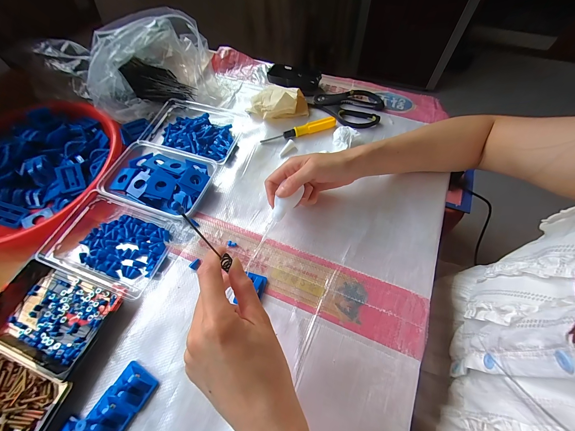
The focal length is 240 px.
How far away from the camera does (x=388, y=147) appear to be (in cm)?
34.8

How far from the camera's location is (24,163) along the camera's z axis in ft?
1.336

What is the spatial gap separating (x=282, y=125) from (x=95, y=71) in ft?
1.144

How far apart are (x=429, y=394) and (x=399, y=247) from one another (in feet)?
0.691

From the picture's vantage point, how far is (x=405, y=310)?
0.310 meters

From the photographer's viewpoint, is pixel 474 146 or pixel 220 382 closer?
pixel 220 382

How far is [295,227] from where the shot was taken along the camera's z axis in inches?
14.71

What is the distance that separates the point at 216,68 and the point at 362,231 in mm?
495

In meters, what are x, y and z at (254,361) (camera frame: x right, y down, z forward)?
(-0.024, 0.107, 0.179)

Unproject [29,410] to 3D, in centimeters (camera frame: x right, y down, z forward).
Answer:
(-29.5, 22.3, 27.9)

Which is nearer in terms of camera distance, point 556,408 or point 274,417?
point 274,417

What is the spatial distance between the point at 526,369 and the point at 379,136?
37.9 cm

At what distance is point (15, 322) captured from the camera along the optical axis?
12.87 inches

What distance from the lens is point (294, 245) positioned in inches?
14.16

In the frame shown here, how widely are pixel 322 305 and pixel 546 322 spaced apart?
0.209 m

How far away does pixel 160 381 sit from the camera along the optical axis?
290 millimetres

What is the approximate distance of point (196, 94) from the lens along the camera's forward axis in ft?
1.613

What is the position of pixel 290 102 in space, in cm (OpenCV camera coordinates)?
(0.5, -20.8, 45.1)

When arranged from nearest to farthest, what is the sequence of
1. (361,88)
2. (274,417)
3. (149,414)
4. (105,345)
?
(274,417) → (149,414) → (105,345) → (361,88)

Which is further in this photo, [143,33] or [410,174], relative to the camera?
[143,33]

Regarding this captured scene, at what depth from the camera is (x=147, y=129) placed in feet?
1.568

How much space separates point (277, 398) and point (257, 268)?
0.596 ft

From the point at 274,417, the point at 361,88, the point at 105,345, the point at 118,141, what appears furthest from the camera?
the point at 361,88
